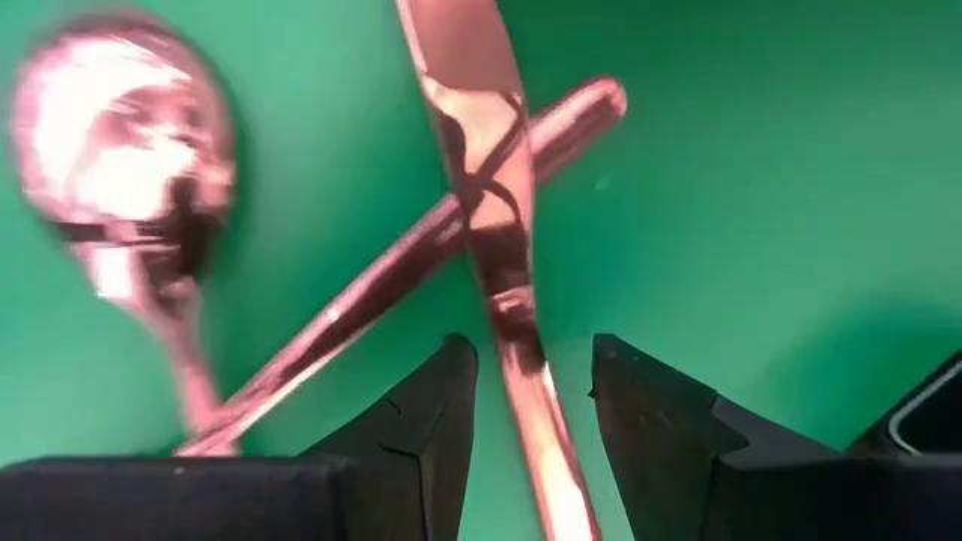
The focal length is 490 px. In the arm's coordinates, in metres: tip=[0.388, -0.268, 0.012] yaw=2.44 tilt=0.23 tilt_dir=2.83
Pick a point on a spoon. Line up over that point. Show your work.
Spoon: pixel (122, 151)
Spot straight below the gripper: (524, 351)
Gap right in the image ≈ -0.078 m
Gap up in the image ≈ 0.046 m
Image right, in the arm's axes = (cos(yaw), sin(yaw)) = (cos(2.44), sin(2.44)) = (-0.764, 0.645)
Image up, in the arm's axes = (-sin(yaw), cos(yaw)) = (-0.645, -0.764)
Move = gap right × image right + gap up × image up = -0.078 × (-0.764, 0.645) + 0.046 × (-0.645, -0.764) = (0.030, -0.085) m
Goal = tip + move = (0.388, -0.268) + (0.030, -0.085) = (0.418, -0.353) m
Length of the move = √(0.030² + (-0.085)²) = 0.090 m
Lined up before the move (within 0.02 m)? 0.090 ≥ 0.02, so no
